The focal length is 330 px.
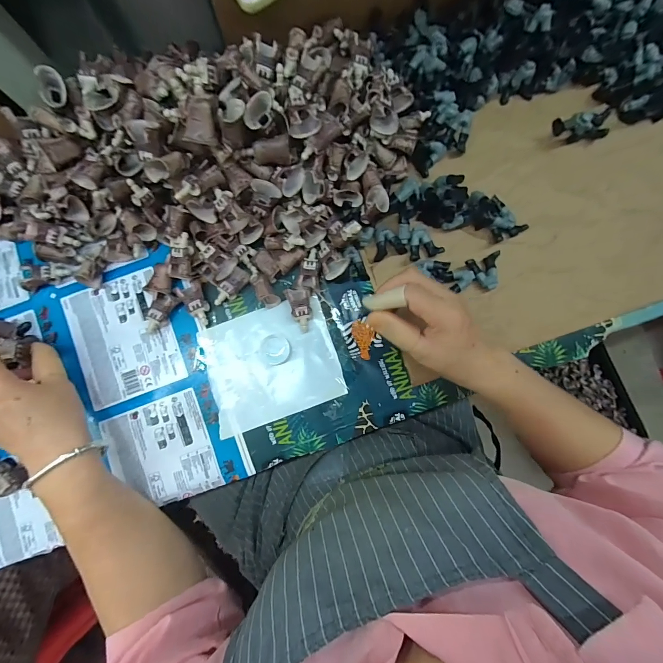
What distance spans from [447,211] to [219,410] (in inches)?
13.18

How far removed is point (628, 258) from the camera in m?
0.37

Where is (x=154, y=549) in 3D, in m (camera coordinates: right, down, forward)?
(-0.168, 0.207, 0.309)

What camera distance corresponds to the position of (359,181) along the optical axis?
0.36 m

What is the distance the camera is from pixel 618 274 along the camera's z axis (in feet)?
1.21

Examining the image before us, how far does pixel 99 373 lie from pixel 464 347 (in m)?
0.38

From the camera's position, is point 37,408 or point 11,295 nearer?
point 37,408

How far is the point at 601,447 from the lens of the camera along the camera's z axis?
30.3 cm

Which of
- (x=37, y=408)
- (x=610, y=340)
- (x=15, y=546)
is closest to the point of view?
(x=37, y=408)

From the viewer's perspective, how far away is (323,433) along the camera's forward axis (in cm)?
35.0

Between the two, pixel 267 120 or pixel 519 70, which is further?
pixel 519 70

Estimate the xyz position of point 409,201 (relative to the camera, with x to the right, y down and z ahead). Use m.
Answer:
(0.091, -0.152, 0.380)

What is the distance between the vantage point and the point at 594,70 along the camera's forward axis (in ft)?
1.23

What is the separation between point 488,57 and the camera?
37.6cm

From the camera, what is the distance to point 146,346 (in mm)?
364

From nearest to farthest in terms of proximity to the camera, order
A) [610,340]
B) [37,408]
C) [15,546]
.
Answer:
1. [37,408]
2. [15,546]
3. [610,340]

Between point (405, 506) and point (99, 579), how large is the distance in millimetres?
273

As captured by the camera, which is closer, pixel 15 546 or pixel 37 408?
pixel 37 408

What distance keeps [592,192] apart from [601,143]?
0.06m

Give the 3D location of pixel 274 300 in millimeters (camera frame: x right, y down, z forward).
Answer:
(-65, -36, 370)

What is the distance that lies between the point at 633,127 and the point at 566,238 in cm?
17.1

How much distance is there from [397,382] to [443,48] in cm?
38.2

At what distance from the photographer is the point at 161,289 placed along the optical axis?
1.154 feet
